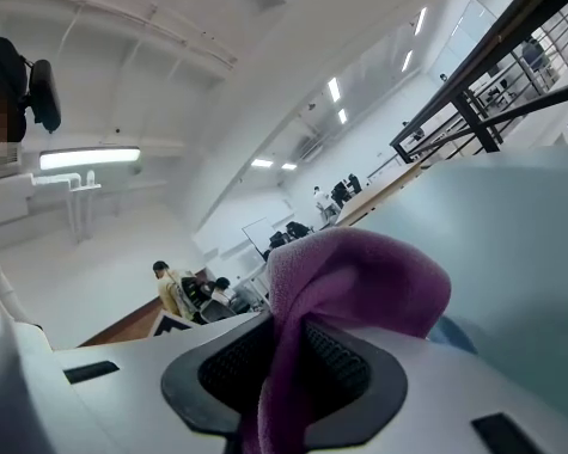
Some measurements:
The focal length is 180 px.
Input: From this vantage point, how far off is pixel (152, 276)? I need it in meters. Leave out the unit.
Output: 2.545
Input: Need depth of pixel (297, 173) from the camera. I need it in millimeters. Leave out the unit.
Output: 7144
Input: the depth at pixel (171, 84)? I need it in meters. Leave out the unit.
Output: 1.911
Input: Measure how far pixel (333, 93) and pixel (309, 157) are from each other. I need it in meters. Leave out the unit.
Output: 3.136
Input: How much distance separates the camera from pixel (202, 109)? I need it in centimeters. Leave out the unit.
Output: 263.3
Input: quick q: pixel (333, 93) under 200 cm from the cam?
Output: Nope.
